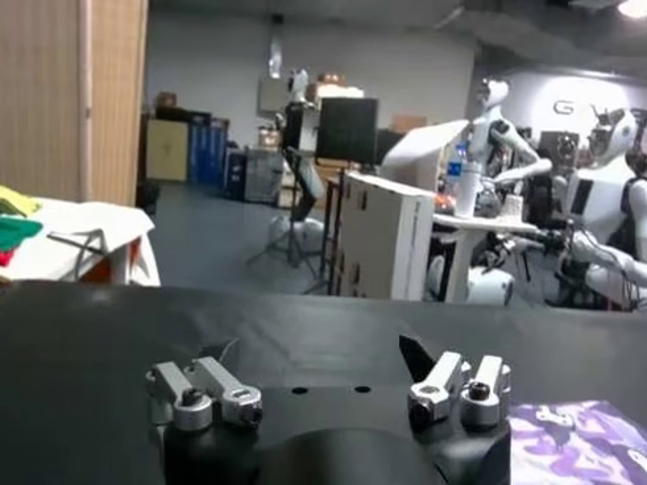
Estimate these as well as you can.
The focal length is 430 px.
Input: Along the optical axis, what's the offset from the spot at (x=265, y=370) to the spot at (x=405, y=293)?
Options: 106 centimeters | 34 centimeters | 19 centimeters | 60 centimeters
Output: 106 centimeters
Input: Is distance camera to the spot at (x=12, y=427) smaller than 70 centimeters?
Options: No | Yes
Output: Yes
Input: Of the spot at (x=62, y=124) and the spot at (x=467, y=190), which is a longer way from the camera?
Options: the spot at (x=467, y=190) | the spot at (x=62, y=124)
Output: the spot at (x=62, y=124)
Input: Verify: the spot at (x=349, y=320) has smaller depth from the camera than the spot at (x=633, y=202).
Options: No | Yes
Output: Yes
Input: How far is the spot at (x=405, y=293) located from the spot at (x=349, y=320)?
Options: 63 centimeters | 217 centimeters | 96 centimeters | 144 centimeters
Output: 96 centimeters
